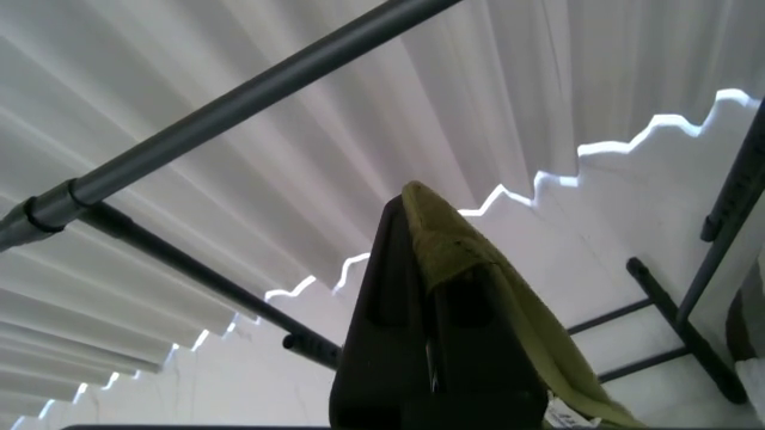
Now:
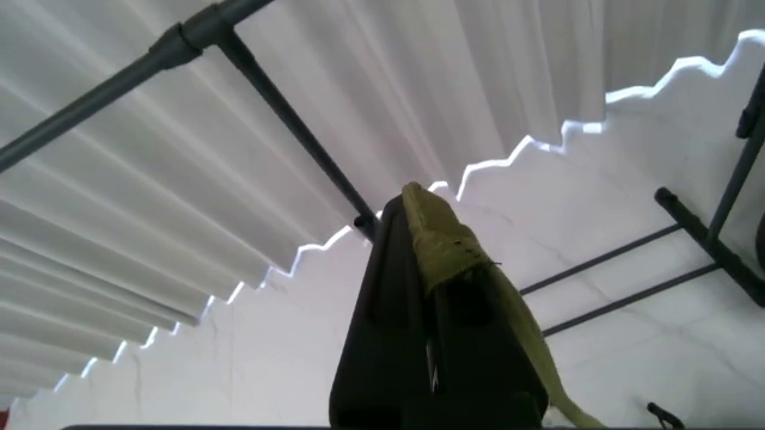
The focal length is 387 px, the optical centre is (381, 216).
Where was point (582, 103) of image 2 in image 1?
[553, 157]
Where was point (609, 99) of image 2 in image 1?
[582, 152]
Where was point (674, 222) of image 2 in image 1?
[645, 297]
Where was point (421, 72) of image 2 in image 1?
[384, 132]
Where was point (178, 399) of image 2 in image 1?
out of view
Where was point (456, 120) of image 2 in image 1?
[424, 175]
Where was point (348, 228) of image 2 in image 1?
[314, 278]
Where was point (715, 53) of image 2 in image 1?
[692, 111]
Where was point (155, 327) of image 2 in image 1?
[116, 373]
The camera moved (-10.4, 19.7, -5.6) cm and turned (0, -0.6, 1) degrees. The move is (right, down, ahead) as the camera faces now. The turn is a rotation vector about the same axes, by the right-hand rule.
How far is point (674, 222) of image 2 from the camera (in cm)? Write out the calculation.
Match in image 1: (645, 297)
Lens distortion: small
With the camera's turn undone = (645, 297) rotated by (0, 0.6, -1) degrees = (652, 293)
Parallax in y = 293 − 222 = 71 px
Pixels from centre = 293 − 216 = 77 px
Depth = (focal length × move down − pixels from centre × move ahead) ÷ parallax = (387 × 19.7 − 77 × (-5.6)) ÷ 71 = (7623.9 − (-431.2)) ÷ 71 = 8055.1 ÷ 71 = 113.5 cm
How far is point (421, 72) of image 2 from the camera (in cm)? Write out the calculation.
Match in image 1: (384, 132)
Lens distortion: small
With the camera's turn undone = (384, 132) rotated by (0, 0.6, -1) degrees = (387, 132)
Parallax in y = 132 − 72 = 60 px
Pixels from centre = 132 − 216 = -84 px
Depth = (focal length × move down − pixels from centre × move ahead) ÷ parallax = (387 × 19.7 − (-84) × (-5.6)) ÷ 60 = (7623.9 − 470.4) ÷ 60 = 7153.5 ÷ 60 = 119.2 cm
